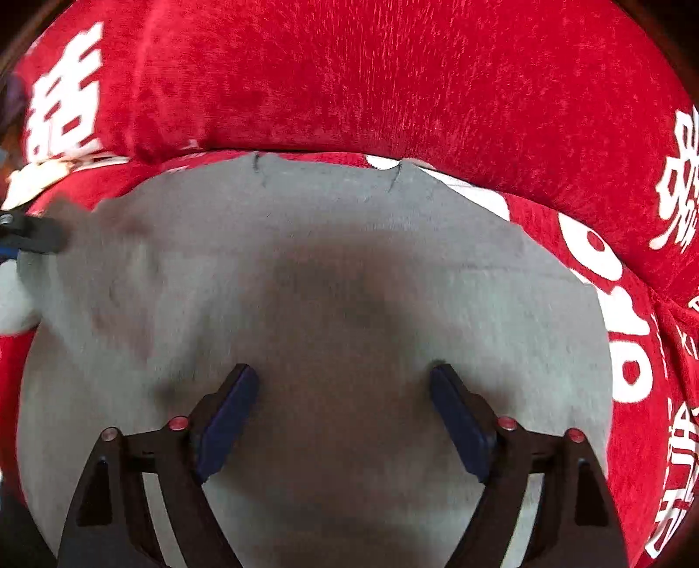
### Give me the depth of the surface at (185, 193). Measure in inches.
7.3 inches

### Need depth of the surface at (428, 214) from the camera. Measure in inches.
6.8 inches

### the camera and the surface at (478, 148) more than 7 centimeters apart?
Yes

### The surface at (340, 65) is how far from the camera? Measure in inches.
5.3 inches

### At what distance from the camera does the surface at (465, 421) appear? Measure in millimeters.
78 millimeters

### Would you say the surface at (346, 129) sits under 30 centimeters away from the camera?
Yes

